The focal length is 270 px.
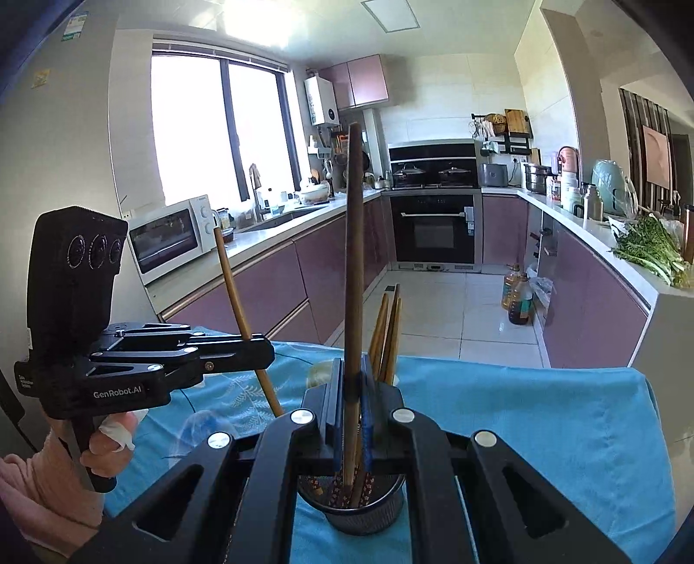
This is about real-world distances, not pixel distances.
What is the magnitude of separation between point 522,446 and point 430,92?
9.713ft

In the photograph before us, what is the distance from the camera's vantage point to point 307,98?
77.53 inches

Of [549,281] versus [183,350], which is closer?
[183,350]

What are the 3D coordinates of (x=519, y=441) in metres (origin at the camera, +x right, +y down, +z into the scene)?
(0.191, 0.158, 0.222)

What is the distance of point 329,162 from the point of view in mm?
2304

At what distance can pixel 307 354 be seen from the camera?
1.382 feet

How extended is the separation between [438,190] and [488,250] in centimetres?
68.8

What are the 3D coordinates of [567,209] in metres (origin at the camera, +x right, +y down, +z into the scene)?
(1.093, -0.456, 0.941)

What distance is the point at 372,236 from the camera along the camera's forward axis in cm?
222.0

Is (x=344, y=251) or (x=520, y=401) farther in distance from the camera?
(x=344, y=251)

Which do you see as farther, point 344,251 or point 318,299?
point 344,251

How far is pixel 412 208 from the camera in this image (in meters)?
2.207

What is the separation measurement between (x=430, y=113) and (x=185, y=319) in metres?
2.757

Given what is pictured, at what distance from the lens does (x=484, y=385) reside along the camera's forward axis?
0.301 m

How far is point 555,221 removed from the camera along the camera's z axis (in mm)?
1076

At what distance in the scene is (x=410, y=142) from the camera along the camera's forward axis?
228.3cm

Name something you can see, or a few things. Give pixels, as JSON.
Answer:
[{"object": "dark chopstick", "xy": [354, 260]}]

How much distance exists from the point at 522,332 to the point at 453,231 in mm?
1102
